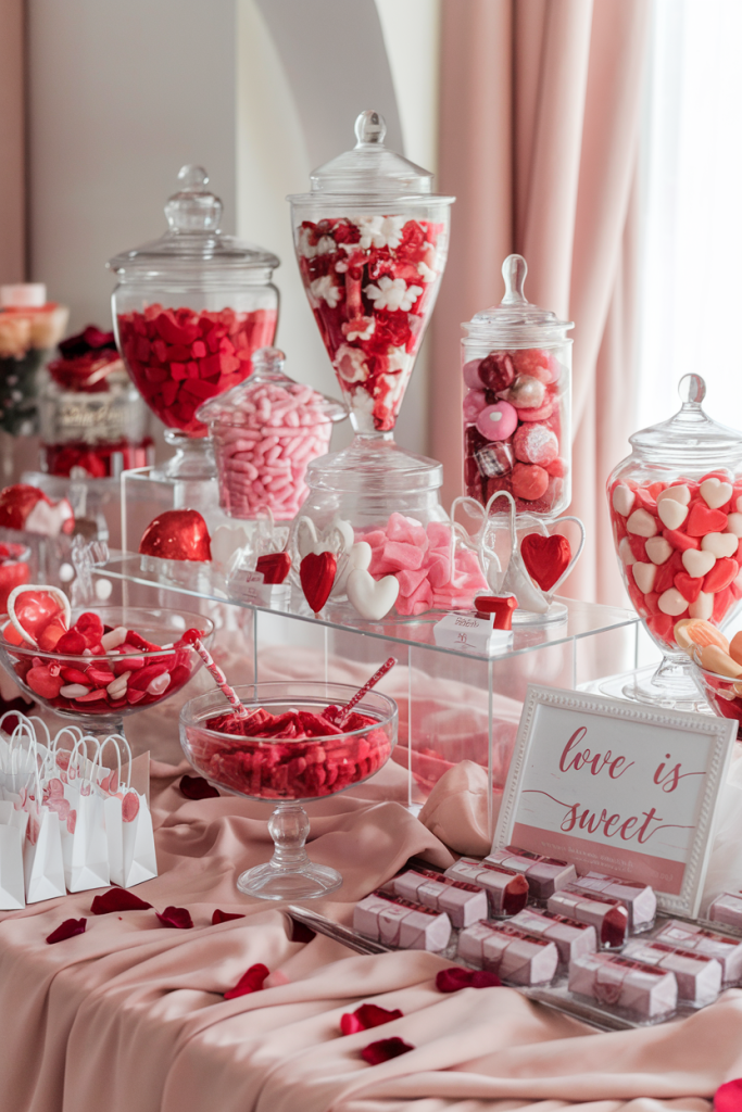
What is the longest dimension of the tall footed candy jar at (x=373, y=288)?
[1] 0.38 m
[2] 0.66 m
-> 1
What length does the jar lid at (x=193, y=241) have?
[1] 0.40 m
[2] 0.19 m
-> 2
Which object, the jar with pink candy at (x=517, y=402) or the jar with red candy at (x=192, y=317), has the longer longest side?
[1] the jar with pink candy
[2] the jar with red candy
-> 2
Tell me how far into the scene the glass pedestal bowl at (x=289, y=771) sits, measured from the camera.
[1] 2.68 m
[2] 1.55 m
-> 2
With the gripper opened to 0.3 m, will the jar with red candy at (x=192, y=317) fit between the fingers?
[1] Yes
[2] No
-> 1
